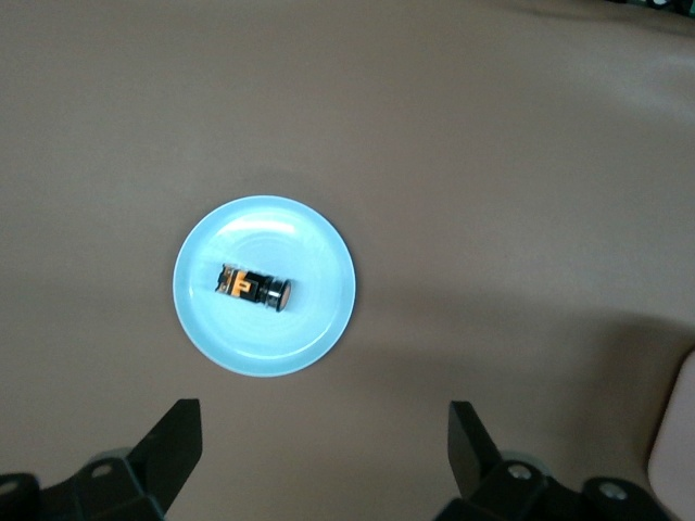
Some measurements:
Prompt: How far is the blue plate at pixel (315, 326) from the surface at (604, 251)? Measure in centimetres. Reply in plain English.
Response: I'd say 32.6 cm.

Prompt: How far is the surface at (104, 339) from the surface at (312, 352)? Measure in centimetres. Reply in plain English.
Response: I'd say 22.3 cm.

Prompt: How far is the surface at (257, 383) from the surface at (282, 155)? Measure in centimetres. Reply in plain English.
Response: I'd say 24.5 cm.

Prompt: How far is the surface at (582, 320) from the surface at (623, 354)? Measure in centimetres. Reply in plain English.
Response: I'd say 6.1 cm.

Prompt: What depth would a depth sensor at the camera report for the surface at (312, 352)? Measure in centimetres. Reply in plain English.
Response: Roughly 44.1 cm from the viewpoint.

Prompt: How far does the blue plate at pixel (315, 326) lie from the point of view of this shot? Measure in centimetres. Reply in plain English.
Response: 44.6 cm or so.

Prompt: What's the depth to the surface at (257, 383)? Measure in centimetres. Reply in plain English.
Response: 45.3 cm.

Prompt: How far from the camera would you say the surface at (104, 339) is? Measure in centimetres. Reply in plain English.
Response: 44.6 cm from the camera.

